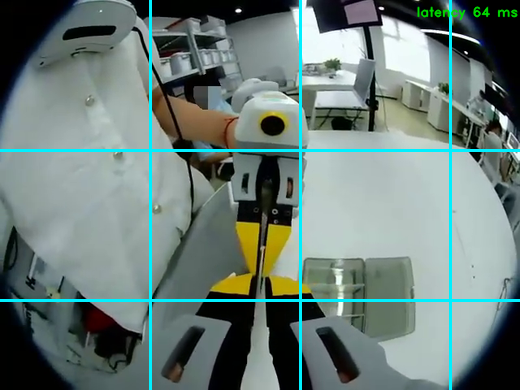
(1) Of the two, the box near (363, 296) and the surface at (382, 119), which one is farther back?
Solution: the surface at (382, 119)
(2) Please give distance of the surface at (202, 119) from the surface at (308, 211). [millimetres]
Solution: 324 millimetres
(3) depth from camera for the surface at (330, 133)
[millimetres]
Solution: 685 millimetres
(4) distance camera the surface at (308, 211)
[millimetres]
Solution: 427 millimetres
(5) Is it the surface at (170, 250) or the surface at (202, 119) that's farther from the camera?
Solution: the surface at (202, 119)
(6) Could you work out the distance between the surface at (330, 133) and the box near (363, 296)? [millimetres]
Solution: 666 millimetres
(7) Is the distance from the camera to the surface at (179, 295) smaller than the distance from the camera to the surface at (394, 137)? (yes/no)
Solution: yes
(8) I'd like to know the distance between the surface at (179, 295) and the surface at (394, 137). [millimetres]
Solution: 942 millimetres
